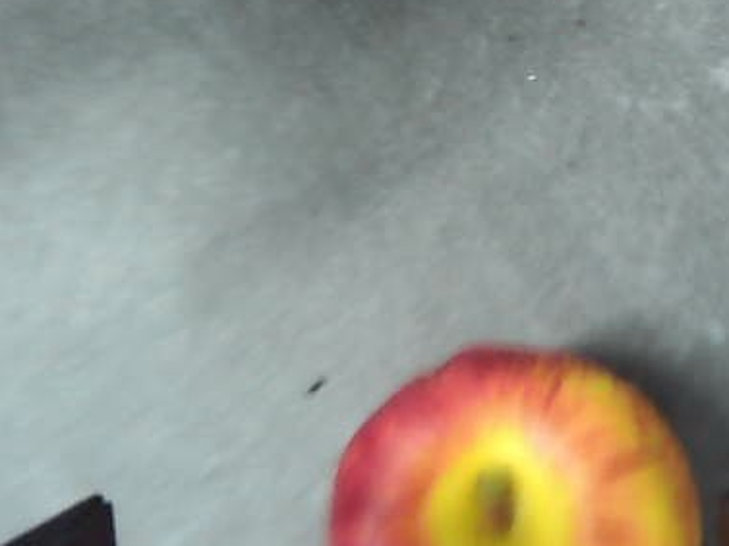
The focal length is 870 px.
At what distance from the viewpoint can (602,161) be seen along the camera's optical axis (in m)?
0.227

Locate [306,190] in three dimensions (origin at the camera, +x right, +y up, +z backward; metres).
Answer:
(-0.016, 0.023, -0.251)

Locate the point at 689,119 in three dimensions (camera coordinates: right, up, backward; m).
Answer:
(0.084, 0.040, -0.223)

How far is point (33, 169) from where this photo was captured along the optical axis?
11.13 inches

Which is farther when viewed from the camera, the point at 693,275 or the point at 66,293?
the point at 66,293

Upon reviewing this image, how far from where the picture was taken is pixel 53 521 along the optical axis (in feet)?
0.368

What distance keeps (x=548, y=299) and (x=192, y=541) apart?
115 millimetres

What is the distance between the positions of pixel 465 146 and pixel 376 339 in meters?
0.059

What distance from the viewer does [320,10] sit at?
0.872 ft

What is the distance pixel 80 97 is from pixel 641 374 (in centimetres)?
19.2

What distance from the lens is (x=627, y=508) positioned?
0.147 m

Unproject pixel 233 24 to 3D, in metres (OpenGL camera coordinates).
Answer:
(-0.040, 0.076, -0.274)

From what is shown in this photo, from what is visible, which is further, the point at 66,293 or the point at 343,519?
the point at 66,293

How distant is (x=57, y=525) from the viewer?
0.366 feet

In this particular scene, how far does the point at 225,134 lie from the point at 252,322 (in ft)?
0.193

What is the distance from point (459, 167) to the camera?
0.239 metres

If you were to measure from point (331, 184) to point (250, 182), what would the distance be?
25 millimetres

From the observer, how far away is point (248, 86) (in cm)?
26.7

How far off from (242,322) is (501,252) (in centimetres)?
7.5

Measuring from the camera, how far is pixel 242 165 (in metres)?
0.260

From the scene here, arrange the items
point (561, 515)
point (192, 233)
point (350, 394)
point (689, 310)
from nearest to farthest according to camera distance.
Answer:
1. point (561, 515)
2. point (689, 310)
3. point (350, 394)
4. point (192, 233)

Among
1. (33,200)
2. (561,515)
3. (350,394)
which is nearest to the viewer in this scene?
(561,515)
